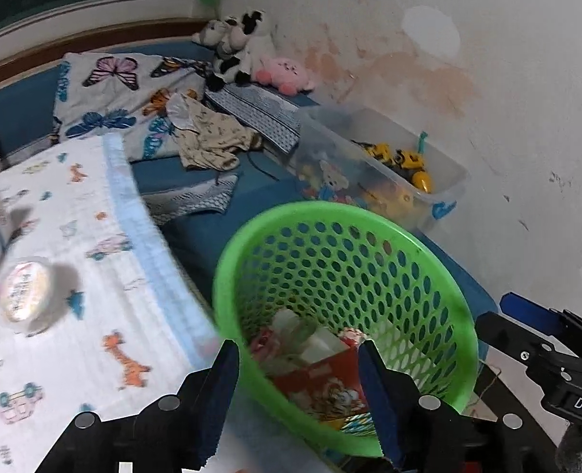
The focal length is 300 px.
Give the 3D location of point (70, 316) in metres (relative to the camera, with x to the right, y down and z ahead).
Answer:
(-0.184, 0.059, 0.189)

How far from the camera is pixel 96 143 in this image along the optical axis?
0.378 m

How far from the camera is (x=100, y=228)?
0.262 metres

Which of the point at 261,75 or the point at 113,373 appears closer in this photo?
the point at 113,373

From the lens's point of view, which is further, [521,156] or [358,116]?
[358,116]

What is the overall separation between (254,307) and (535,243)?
764mm

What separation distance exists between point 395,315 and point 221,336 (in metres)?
0.262

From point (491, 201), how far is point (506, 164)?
120 millimetres

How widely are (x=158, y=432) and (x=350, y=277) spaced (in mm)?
360

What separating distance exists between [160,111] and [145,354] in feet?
3.146

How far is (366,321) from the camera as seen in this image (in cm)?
41.1

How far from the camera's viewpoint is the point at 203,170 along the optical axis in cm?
87.6

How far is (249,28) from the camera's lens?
3.086ft

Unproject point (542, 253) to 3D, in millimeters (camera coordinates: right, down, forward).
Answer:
(693, 19, 600)

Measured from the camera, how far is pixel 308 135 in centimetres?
75.8

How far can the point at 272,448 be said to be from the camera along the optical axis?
0.156m

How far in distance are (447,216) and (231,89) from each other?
0.907 metres

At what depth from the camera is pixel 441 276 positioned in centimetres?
31.5

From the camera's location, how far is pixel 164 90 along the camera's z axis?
36.37 inches

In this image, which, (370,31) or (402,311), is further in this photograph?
(370,31)

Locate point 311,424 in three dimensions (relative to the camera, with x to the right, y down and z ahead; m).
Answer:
(0.013, 0.119, 0.161)

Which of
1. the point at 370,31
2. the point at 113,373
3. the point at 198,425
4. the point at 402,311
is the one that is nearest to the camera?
the point at 198,425

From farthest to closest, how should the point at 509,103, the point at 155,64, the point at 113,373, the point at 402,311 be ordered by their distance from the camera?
the point at 155,64 → the point at 509,103 → the point at 402,311 → the point at 113,373
